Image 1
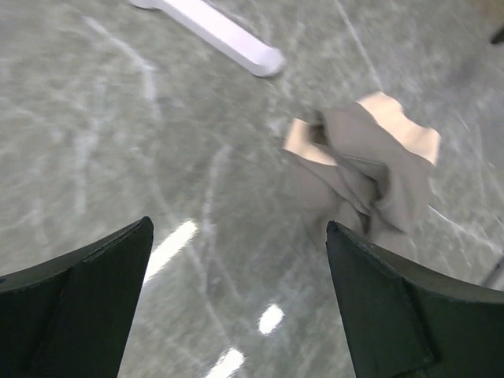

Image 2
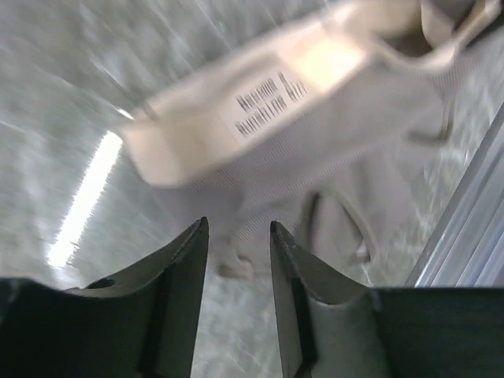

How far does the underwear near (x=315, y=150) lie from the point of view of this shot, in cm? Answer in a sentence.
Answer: The underwear near (x=315, y=150) sits about 22.8 cm away.
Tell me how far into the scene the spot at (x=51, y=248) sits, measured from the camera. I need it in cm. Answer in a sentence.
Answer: The spot at (x=51, y=248) sits about 19.3 cm away.
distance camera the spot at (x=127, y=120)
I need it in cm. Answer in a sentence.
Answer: The depth is 19.1 cm.
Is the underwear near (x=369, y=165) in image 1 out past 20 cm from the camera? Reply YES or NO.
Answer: YES
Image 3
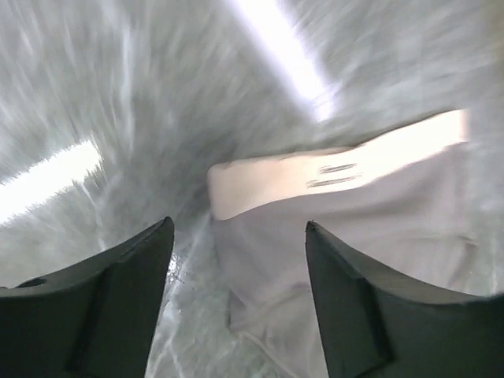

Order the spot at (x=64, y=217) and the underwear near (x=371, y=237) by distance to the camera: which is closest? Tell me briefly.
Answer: Should be the spot at (x=64, y=217).
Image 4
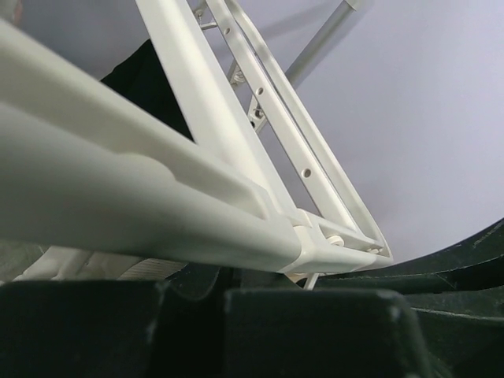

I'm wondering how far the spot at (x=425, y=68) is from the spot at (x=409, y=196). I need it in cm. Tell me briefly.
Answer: Straight line: 20.1 cm.
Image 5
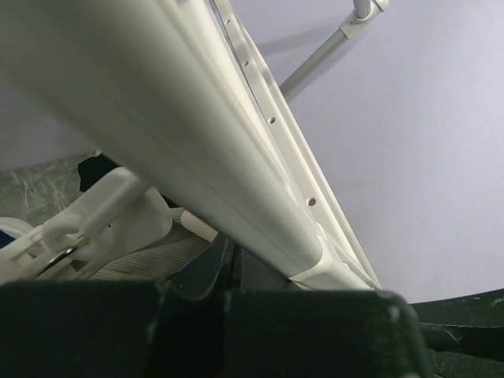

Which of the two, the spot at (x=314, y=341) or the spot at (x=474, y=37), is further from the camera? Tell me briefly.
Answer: Farther: the spot at (x=474, y=37)
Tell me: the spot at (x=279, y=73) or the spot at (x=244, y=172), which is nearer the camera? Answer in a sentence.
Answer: The spot at (x=244, y=172) is closer.
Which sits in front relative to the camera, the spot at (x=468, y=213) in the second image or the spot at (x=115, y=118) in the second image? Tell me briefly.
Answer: The spot at (x=115, y=118) in the second image.
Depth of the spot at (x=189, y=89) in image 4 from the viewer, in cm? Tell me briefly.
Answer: About 10.4 cm from the camera.
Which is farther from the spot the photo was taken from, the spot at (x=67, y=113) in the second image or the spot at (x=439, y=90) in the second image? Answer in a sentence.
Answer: The spot at (x=439, y=90) in the second image is the farther one.
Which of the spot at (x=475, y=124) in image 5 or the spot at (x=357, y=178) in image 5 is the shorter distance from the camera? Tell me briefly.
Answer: Looks like the spot at (x=475, y=124) in image 5.
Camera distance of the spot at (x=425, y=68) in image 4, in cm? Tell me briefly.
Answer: Depth: 43.9 cm.
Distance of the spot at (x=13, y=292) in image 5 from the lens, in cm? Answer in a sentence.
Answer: Its depth is about 3.4 cm.
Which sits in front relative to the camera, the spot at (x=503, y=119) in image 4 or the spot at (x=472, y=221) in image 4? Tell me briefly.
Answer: Going with the spot at (x=503, y=119) in image 4.
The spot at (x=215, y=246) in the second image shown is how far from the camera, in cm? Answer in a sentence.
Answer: It's about 22.2 cm away.
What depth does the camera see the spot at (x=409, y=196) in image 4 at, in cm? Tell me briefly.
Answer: 51.5 cm.
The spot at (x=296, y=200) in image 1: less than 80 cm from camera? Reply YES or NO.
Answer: YES
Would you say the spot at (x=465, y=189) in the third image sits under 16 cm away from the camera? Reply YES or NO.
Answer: NO
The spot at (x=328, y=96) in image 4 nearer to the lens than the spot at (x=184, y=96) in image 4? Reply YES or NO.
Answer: NO
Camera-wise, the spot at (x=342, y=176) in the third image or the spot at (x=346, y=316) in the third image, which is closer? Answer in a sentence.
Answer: It's the spot at (x=346, y=316) in the third image.
